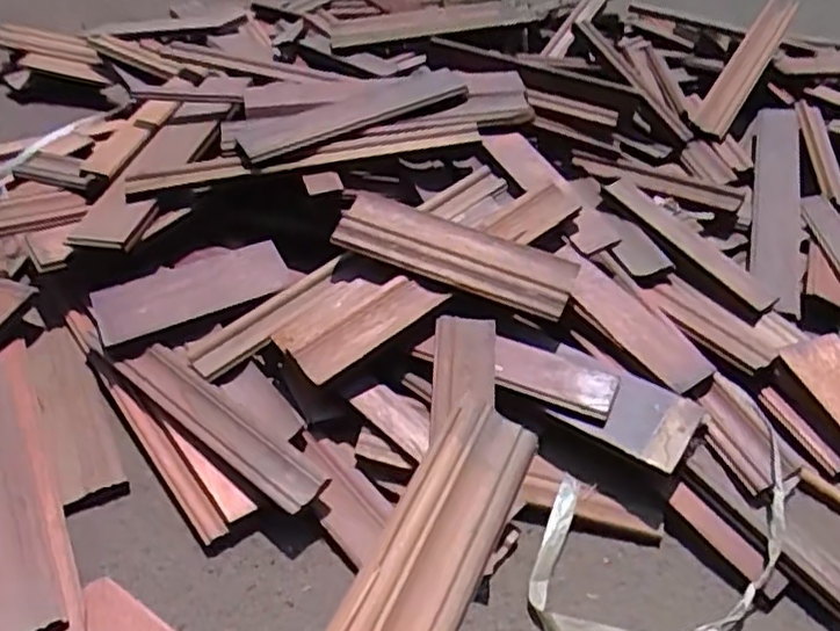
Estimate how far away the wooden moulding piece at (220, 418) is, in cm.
74.9
